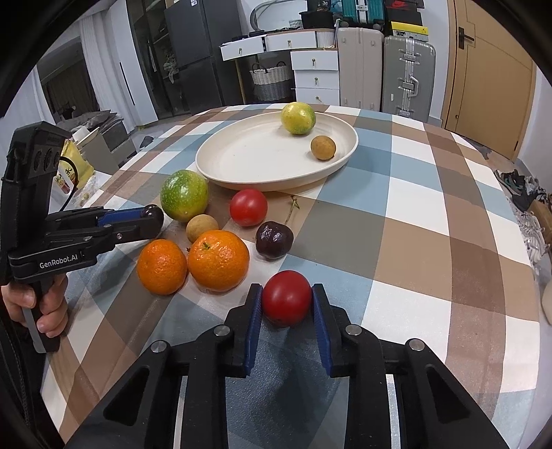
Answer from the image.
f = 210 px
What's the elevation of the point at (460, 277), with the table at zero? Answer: 0 millimetres
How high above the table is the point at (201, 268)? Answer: 28 millimetres
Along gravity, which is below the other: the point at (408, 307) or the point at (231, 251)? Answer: The point at (408, 307)
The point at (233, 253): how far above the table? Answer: 28 millimetres
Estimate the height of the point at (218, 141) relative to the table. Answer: 18 millimetres
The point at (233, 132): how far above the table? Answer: 17 millimetres
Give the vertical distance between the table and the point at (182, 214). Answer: 24 millimetres
